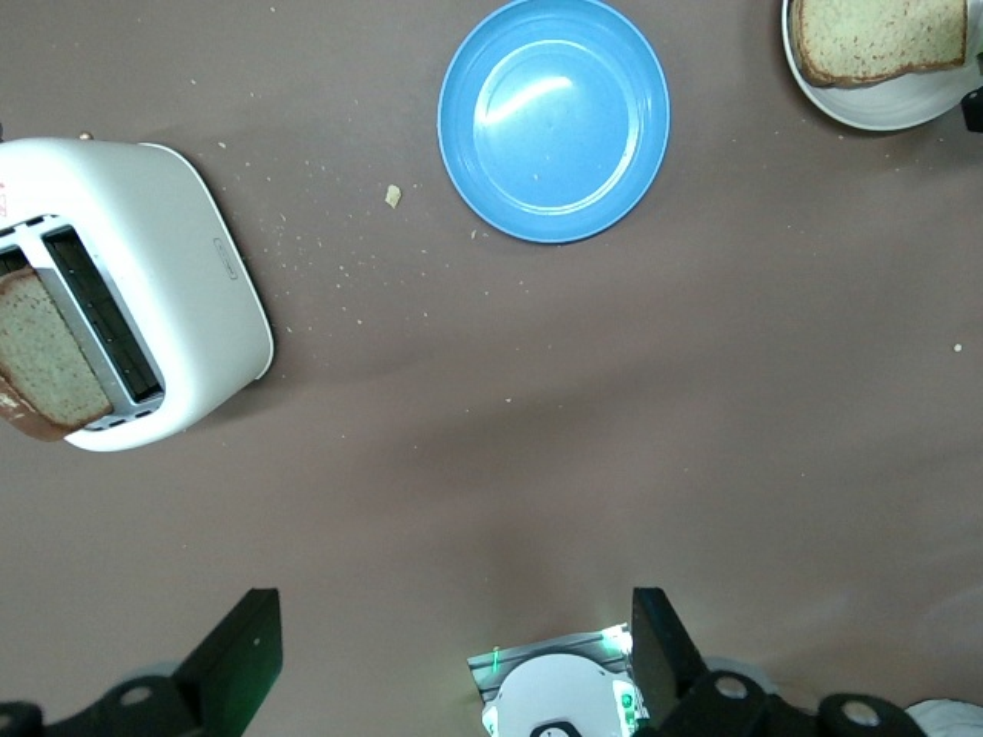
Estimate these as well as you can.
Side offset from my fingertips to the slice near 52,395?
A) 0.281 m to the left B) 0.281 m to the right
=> A
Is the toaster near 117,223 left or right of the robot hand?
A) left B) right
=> A
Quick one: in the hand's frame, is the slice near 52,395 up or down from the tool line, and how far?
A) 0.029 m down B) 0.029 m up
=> B
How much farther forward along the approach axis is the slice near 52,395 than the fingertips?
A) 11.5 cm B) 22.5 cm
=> B
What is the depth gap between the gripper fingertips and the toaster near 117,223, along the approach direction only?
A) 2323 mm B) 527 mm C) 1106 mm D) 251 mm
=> D
